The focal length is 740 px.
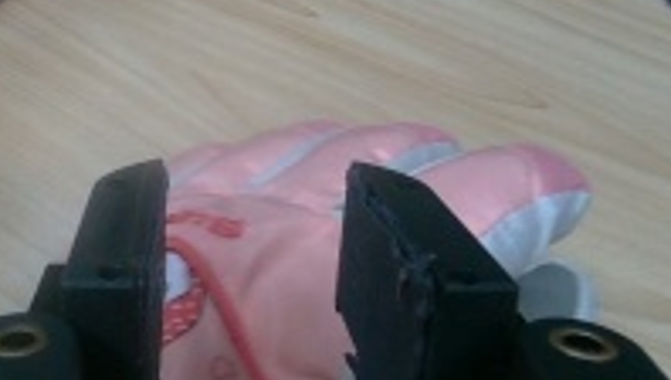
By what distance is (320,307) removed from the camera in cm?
12.5

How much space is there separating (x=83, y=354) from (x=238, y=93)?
22.6 cm

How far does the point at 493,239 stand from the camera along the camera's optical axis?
0.144 m

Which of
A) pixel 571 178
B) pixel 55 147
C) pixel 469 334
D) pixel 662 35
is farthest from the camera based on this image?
pixel 662 35

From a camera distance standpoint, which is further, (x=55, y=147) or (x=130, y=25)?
(x=130, y=25)

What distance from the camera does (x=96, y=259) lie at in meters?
0.075

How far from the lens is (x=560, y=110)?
12.00 inches

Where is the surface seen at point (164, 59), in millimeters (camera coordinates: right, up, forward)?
(-71, 54, 296)

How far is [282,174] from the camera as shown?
6.86 inches

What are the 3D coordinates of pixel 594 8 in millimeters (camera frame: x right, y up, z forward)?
(108, 78, 344)

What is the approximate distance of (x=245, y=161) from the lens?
0.604ft

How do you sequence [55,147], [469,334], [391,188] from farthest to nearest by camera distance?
[55,147], [391,188], [469,334]

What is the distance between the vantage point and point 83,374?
0.234 ft

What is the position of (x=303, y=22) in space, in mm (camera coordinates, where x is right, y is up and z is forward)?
(-15, 72, 320)

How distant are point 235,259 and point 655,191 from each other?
7.84 inches

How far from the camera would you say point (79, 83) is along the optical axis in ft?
0.928

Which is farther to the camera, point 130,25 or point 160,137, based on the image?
point 130,25

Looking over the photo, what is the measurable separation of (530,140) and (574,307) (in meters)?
0.094

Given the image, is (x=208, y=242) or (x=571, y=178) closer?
(x=208, y=242)

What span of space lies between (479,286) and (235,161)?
116mm

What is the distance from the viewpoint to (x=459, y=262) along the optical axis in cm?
8.1

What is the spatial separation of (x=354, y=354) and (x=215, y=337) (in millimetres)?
21

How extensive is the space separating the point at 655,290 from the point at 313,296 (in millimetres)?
168
